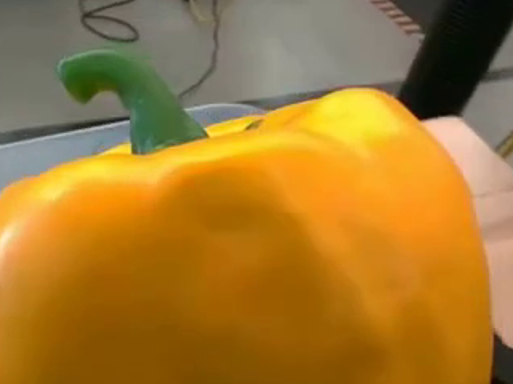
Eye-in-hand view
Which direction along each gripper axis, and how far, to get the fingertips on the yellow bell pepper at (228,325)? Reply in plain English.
Move 0.5 cm left, 2.6 cm up and 4.2 cm back.
